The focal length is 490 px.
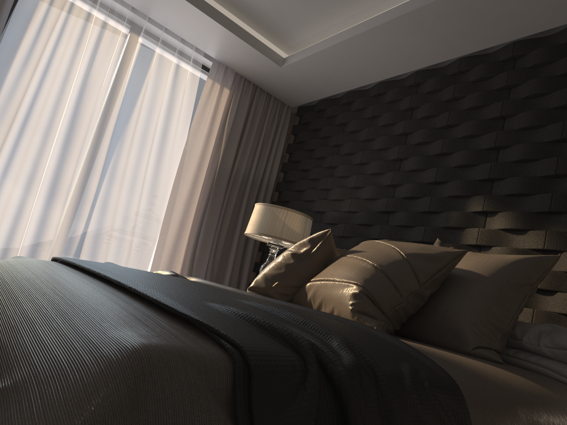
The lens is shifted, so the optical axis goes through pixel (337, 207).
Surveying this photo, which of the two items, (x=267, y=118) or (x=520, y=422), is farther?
(x=267, y=118)

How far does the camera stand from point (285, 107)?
4.91 metres

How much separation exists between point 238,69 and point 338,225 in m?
1.75

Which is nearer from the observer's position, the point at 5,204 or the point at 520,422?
the point at 520,422

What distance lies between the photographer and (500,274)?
1.90 m

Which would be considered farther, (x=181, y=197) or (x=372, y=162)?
(x=181, y=197)

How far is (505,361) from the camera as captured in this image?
1.92 metres

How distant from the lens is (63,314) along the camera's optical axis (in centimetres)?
87

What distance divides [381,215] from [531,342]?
172 cm

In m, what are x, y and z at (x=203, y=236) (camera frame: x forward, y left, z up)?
(4.25, 1.17, -0.25)

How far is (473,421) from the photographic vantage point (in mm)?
1076

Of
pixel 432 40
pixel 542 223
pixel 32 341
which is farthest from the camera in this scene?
pixel 432 40

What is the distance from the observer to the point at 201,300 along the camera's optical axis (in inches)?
42.0

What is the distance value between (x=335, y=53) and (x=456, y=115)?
3.59 ft

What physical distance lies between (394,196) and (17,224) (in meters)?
2.55

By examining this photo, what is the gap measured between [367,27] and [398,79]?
2.35ft

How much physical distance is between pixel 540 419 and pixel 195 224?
340cm

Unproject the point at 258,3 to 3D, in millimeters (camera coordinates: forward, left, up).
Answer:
(3607, 578, 1516)

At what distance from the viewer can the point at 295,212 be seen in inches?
131

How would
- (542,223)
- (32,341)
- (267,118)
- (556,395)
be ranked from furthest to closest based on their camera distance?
1. (267,118)
2. (542,223)
3. (556,395)
4. (32,341)

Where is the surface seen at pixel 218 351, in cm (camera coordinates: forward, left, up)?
(77, 19, -23)

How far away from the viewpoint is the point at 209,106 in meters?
4.26

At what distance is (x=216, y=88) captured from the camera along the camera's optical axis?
4.33 m
